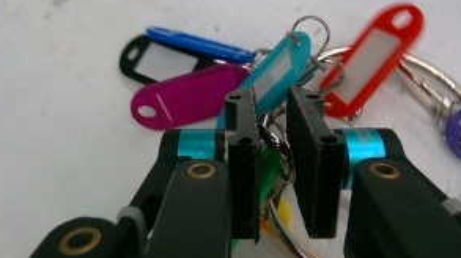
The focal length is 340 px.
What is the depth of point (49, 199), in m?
0.13
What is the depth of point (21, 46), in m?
0.16
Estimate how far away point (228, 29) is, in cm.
15.6
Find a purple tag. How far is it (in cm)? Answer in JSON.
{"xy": [177, 101], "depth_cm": 13.9}
